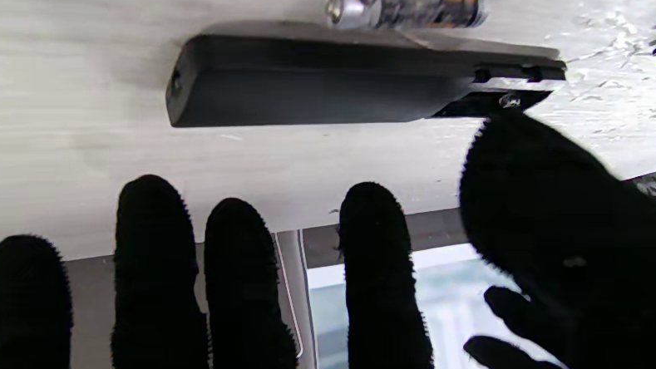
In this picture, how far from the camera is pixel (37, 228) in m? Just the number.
0.263
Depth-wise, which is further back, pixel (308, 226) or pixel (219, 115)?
pixel (308, 226)
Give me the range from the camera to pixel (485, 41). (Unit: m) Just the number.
0.160
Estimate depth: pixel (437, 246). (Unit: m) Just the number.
0.663
